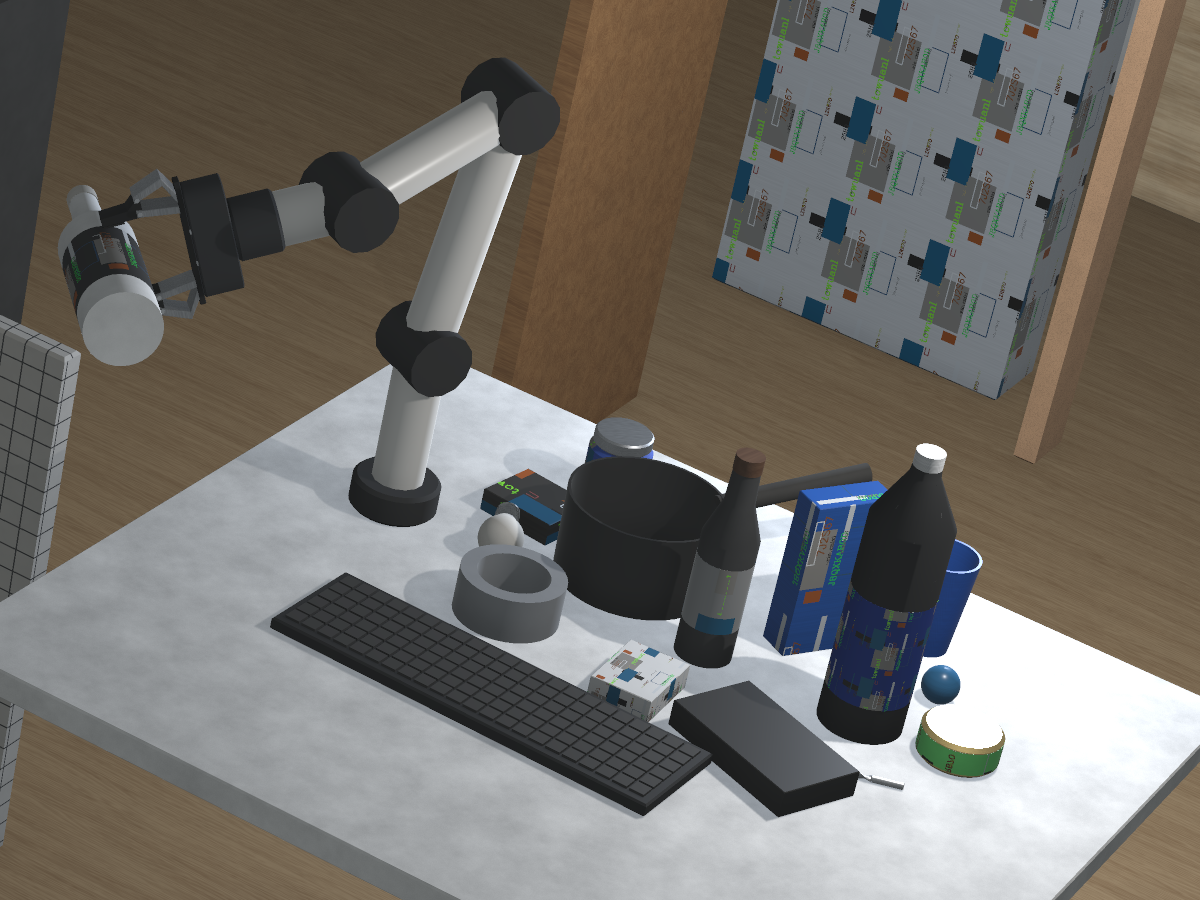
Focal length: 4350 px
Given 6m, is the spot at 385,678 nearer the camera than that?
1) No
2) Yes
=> 2) Yes
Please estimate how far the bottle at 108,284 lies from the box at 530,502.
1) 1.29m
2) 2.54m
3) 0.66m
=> 3) 0.66m
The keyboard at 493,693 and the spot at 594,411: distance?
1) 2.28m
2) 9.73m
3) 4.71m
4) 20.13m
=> 1) 2.28m
